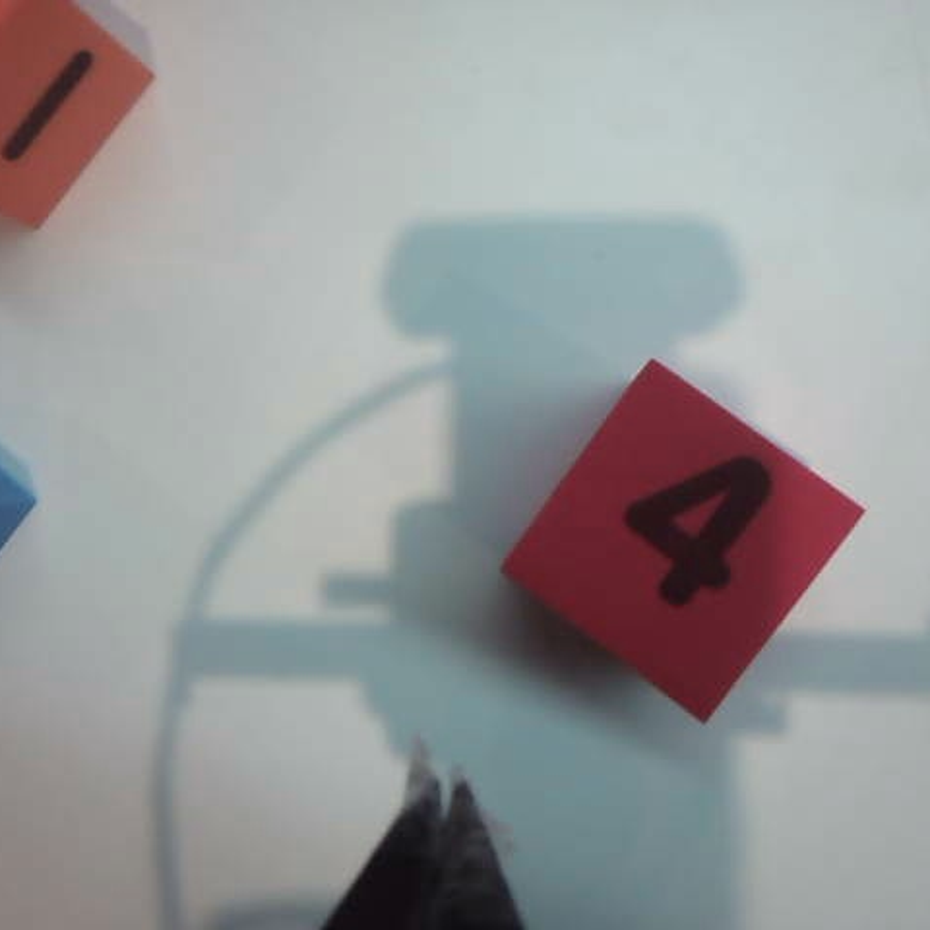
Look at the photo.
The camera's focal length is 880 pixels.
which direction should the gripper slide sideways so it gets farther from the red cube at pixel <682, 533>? left
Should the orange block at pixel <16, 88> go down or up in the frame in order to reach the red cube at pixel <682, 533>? down
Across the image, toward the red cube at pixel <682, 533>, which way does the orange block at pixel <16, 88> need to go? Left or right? right
